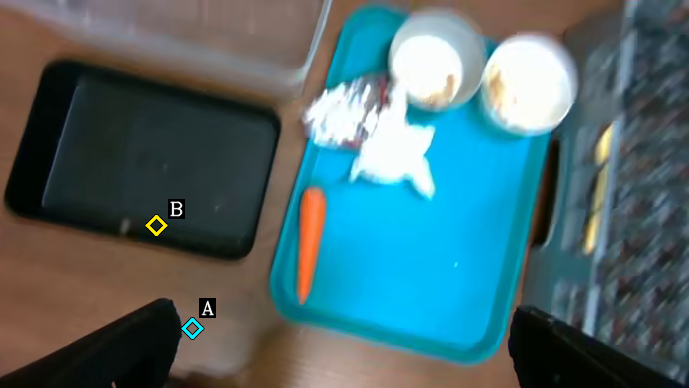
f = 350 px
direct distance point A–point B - 130 millimetres
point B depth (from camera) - 418 millimetres
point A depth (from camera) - 416 millimetres
